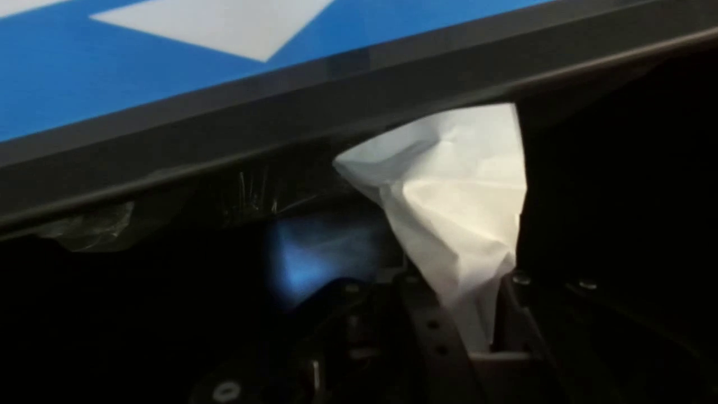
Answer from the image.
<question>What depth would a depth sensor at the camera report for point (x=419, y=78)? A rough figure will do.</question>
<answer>I'd estimate 12 cm.</answer>
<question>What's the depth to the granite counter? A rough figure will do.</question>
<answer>No granite counter in view, so I can't say.</answer>
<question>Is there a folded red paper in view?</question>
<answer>Nope</answer>
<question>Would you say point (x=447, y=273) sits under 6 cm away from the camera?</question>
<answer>Nope</answer>
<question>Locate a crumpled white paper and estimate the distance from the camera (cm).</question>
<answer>(x=465, y=186), 13 cm</answer>
